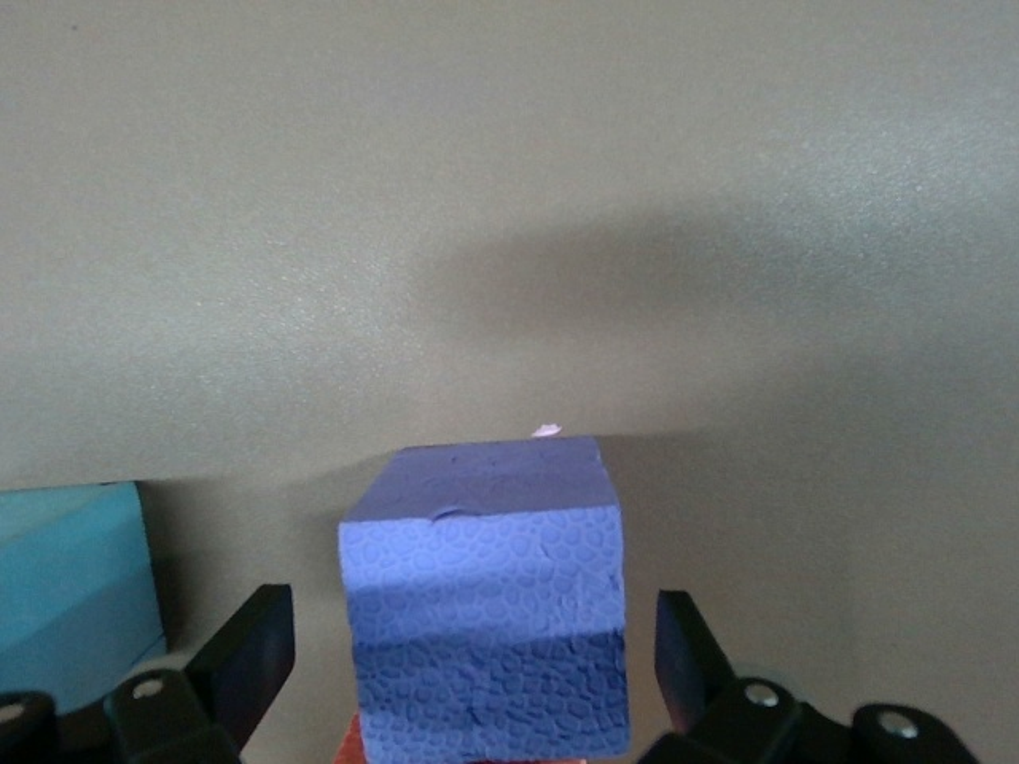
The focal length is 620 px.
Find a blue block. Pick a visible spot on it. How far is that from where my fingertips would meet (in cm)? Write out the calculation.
Where the fingertips would meet: at (475, 622), depth ≈ 16.4 cm
Blue block: at (483, 548), depth ≈ 12.7 cm
Forward = object depth − fingertip depth = 12.7 − 16.4 = -3.7 cm
Right of the fingertips ≈ 0.4 cm
Down from the fingertips ≈ -2.9 cm
Distance = √(forward² + right² + down²) = √((-3.7)² + 0.4² + (-2.9)²) = 4.7 cm
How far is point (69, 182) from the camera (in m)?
0.178
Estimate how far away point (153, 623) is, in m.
0.193
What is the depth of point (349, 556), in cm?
12.7
